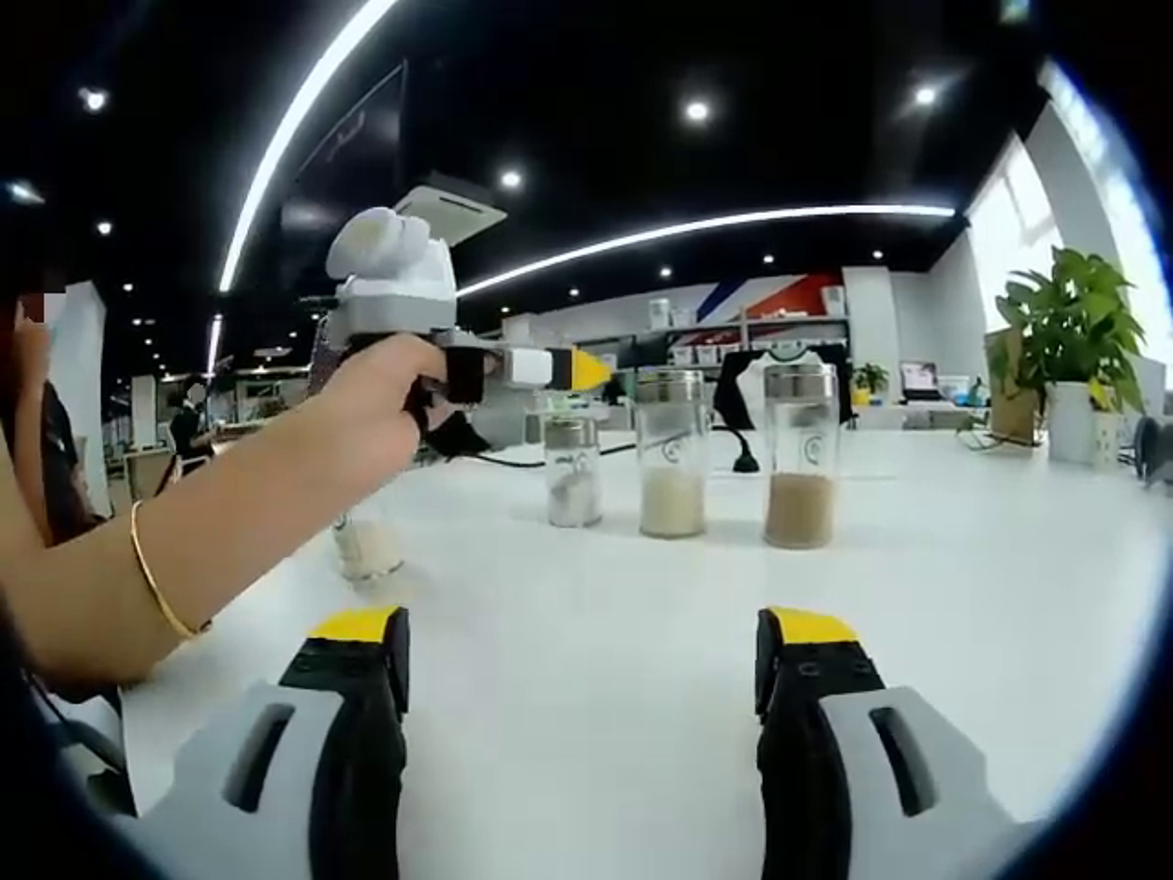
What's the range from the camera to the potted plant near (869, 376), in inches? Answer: 92.2 in
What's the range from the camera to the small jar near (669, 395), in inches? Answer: 10.3 in
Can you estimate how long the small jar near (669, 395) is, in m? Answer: 0.118 m
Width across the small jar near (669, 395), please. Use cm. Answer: 5.0 cm
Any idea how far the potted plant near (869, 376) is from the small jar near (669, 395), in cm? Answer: 302.7 cm
